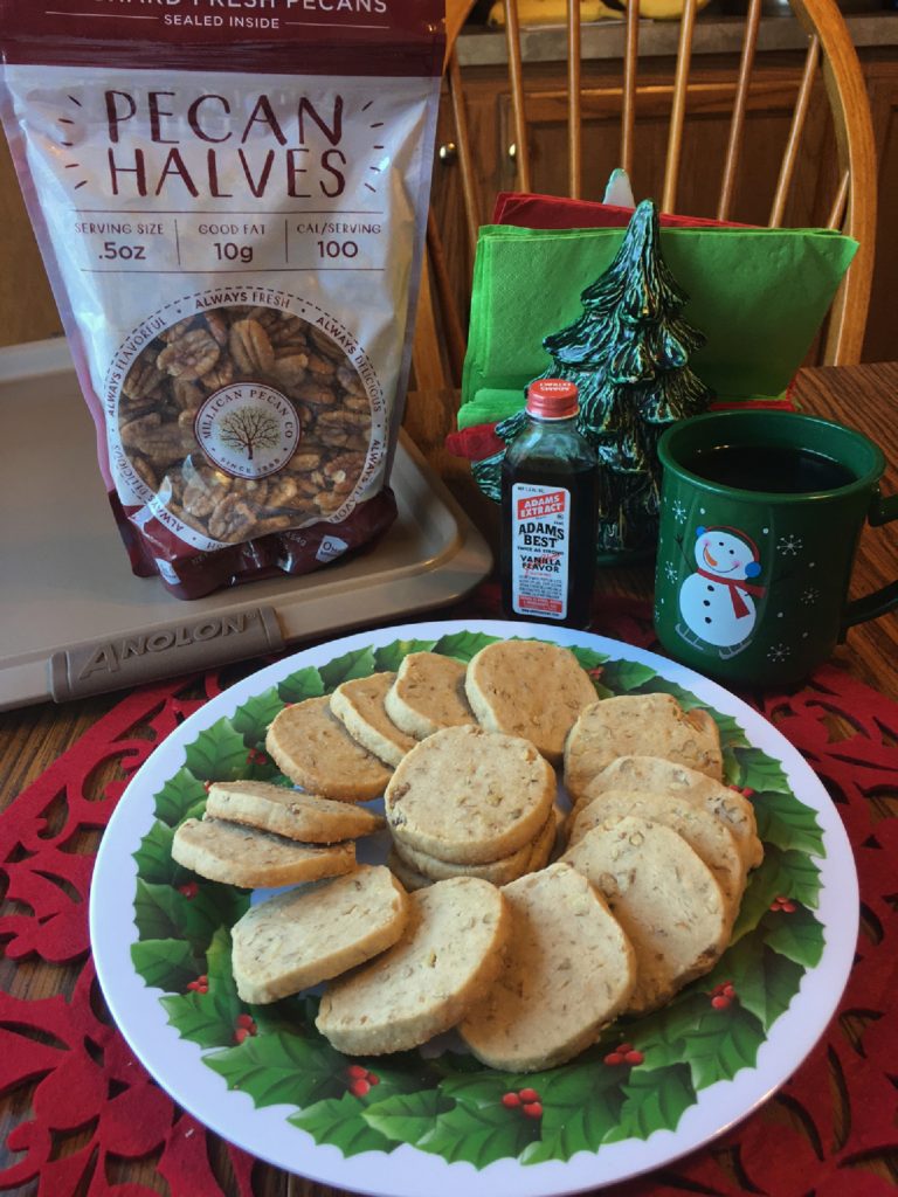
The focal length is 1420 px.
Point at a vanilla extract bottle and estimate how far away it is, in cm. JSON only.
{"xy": [550, 512], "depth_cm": 55.1}
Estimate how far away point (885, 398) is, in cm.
76.3
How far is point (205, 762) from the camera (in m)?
0.51
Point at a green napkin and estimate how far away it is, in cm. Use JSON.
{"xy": [713, 271], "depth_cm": 58.5}
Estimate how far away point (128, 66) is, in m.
0.53
